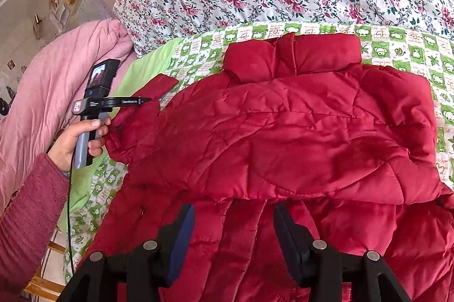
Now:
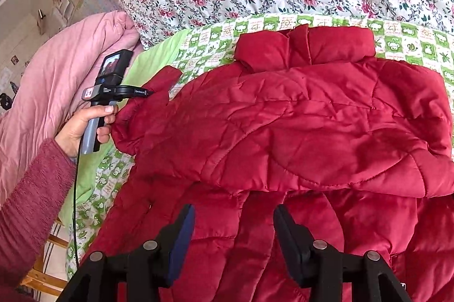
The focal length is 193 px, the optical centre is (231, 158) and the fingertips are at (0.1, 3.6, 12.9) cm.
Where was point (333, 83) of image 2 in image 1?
[314, 93]
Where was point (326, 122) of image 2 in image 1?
[305, 132]
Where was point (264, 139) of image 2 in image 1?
[245, 150]
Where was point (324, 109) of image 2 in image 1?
[304, 119]
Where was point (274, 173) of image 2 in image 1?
[254, 182]
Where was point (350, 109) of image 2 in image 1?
[330, 118]
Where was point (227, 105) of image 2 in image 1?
[212, 117]
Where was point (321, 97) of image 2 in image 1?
[301, 108]
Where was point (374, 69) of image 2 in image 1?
[356, 78]
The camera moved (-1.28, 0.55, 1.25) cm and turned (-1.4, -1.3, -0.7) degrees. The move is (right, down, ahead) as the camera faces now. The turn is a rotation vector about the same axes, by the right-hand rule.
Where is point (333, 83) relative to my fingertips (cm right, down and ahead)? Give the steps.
Match in image 1: (314, 93)
Lens distortion: too large to triangulate
Depth ≈ 17.7 cm
Right of the camera ≈ 11.2 cm
Down from the camera ≈ -8.2 cm
Offset = (right, down, depth) - fingertips = (11.2, -8.2, 17.7) - (0.1, 3.6, 12.9) = (11.1, -11.8, 4.8) cm
Would closing now pinch that exact spot? no
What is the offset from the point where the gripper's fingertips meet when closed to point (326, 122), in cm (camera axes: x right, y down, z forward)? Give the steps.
Match in image 1: (305, 132)
Lens distortion: too large to triangulate
Depth ≈ 16.3 cm
Right of the camera ≈ 8.9 cm
Down from the camera ≈ -3.4 cm
Offset = (right, down, depth) - fingertips = (8.9, -3.4, 16.3) - (0.1, 3.6, 12.9) = (8.8, -7.0, 3.4) cm
Would closing now pinch that exact spot? no
